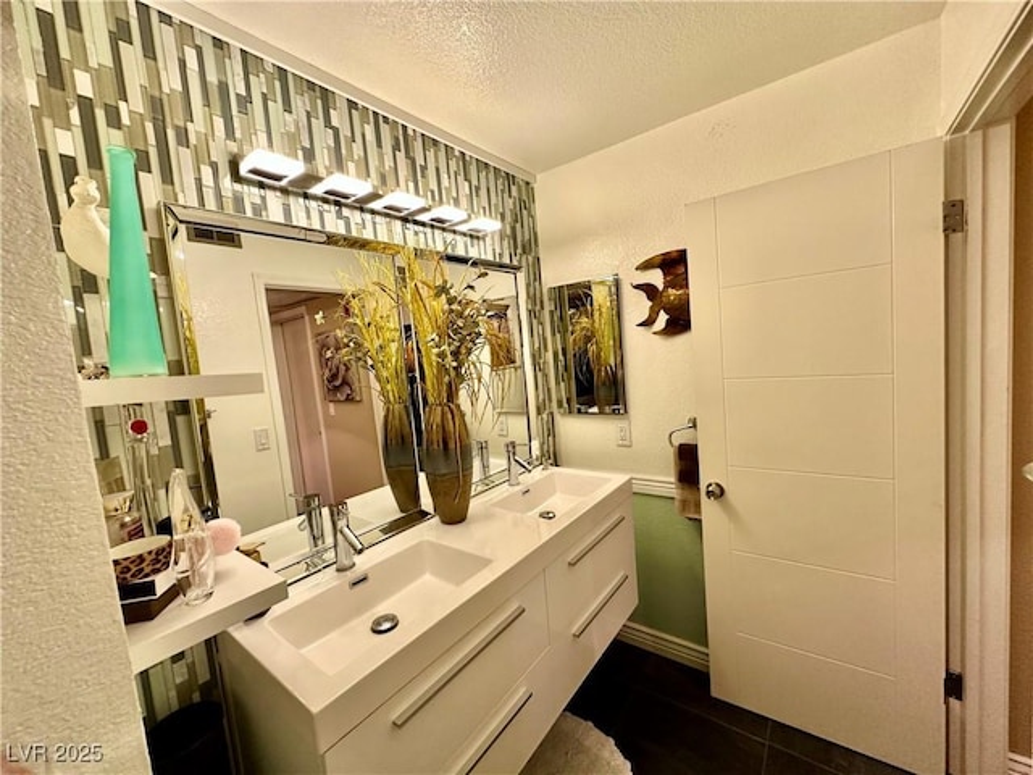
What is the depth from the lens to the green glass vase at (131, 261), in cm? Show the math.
Edges: (114, 144), (140, 375)
Real span across the line of sight ≈ 34.2 cm
Span in pixels = √((140 - 114)² + (375 - 144)²) = 232 px
Focal length ≈ 450 px
Distance = focal length · real span / span in pixels = 450 · 34.2 / 232 = 66.3 cm
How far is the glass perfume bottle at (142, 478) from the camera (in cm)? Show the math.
Edges: (135, 405), (149, 535)
Real span across the line of sight ≈ 29.0 cm
Span in pixels = √((149 - 135)² + (535 - 405)²) = 131 px
Distance = focal length · real span / span in pixels = 450 · 29.0 / 131 = 99.6 cm
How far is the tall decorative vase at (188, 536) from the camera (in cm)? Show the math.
Edges: (183, 469), (189, 603)
Real span across the line of sight ≈ 21.7 cm
Span in pixels = √((189 - 183)² + (603 - 469)²) = 134 px
Distance = focal length · real span / span in pixels = 450 · 21.7 / 134 = 72.9 cm
